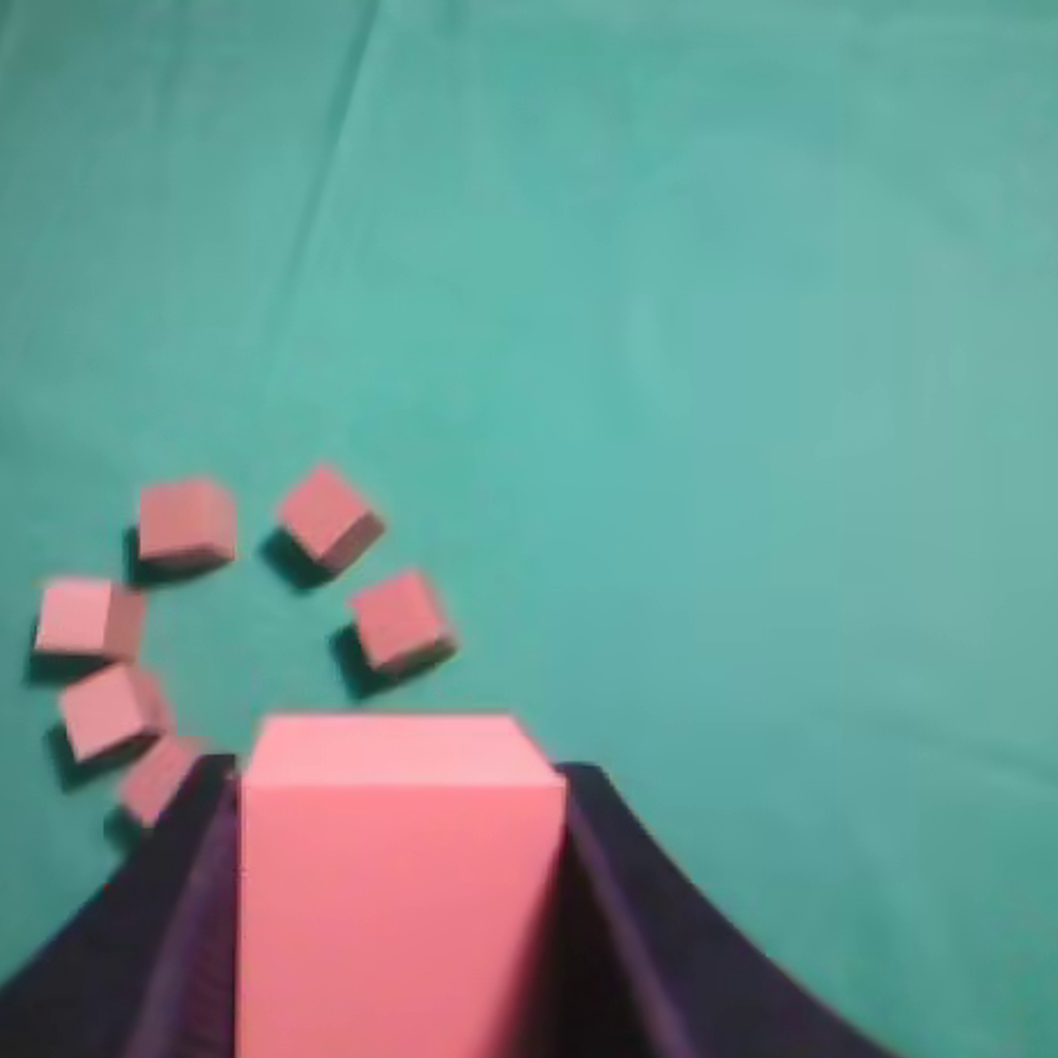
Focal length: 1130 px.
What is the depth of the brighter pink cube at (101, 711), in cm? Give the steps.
Actual size ≈ 3.8 cm
Endpoints: (66, 725), (158, 691)
Size in the image = √((158 - 66)² + (725 - 691)²) = 98 px
Distance = focal length × actual size / size in the image = 1130 × 3.8 / 98 = 43.8 cm
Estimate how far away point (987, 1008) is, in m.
0.37
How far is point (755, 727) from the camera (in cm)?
41.3
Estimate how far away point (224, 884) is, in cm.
9.4
